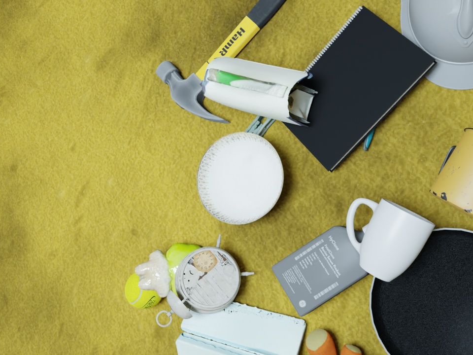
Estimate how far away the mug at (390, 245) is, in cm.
58.5
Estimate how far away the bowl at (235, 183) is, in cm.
71.6
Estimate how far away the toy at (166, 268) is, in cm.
74.3
